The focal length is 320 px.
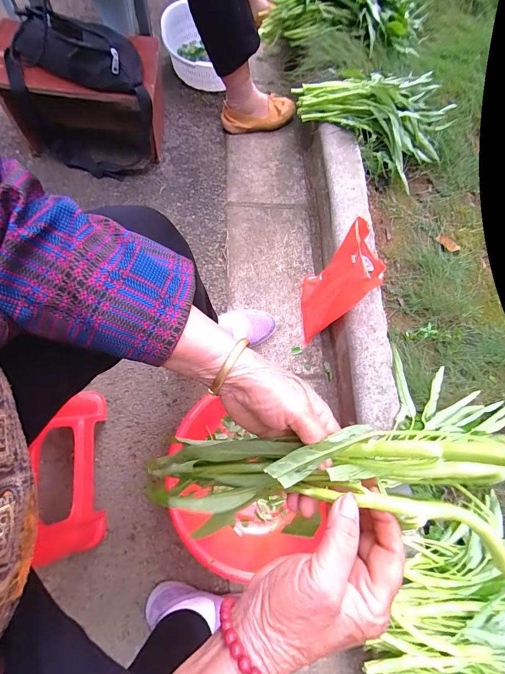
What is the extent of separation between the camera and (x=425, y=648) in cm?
46.5

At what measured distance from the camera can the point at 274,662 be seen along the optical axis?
0.190 metres

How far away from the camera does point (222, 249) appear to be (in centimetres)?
86.4

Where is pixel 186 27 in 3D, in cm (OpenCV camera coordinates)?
(-21.9, -102.1, 104.5)

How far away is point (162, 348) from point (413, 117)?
0.965 metres

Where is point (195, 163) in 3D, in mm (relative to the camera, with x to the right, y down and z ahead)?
(-170, -521, 947)

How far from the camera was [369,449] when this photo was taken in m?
0.243

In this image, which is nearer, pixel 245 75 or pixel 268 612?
pixel 268 612

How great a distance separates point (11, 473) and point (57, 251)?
0.524 feet

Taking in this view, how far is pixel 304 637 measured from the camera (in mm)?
189

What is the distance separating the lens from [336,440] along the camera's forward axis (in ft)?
0.790

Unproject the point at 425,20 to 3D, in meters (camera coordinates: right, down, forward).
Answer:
(0.615, -1.123, 1.123)

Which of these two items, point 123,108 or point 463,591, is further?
point 123,108

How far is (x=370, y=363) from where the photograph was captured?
0.664m

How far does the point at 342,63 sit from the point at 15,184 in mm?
1087

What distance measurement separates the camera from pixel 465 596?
49.5cm

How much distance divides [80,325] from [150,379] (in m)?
0.508

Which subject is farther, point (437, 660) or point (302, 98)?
point (302, 98)

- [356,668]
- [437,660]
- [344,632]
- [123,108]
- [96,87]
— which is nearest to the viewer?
[344,632]

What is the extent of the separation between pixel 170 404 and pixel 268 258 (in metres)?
0.462

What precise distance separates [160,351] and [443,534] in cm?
65.3

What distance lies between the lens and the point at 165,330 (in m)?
0.255

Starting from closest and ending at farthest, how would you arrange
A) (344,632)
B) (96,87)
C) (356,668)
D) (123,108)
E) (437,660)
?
(344,632) → (437,660) → (356,668) → (96,87) → (123,108)
